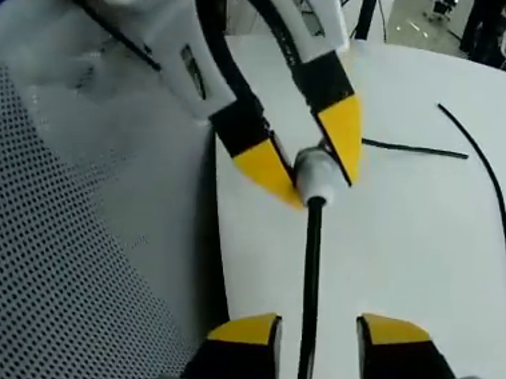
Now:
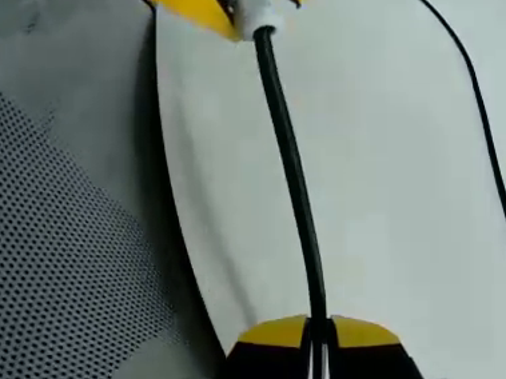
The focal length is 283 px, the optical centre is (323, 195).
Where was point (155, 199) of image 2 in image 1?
[209, 308]
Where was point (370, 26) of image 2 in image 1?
[410, 157]
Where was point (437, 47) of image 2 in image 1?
[469, 175]
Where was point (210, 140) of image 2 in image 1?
[265, 266]
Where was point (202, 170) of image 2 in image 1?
[256, 292]
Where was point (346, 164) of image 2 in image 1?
[383, 297]
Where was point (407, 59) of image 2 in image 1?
[442, 191]
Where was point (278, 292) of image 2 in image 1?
out of view
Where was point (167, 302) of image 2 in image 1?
out of view
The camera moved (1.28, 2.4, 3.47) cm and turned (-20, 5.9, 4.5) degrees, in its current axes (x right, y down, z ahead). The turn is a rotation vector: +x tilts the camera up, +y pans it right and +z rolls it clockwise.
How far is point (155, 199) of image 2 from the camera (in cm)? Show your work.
Match in image 1: (209, 308)
Lens distortion: too large to triangulate
Depth ≈ 18.2 cm
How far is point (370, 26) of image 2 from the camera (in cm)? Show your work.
Match in image 1: (410, 157)
Lens distortion: too large to triangulate
Depth ≈ 27.9 cm
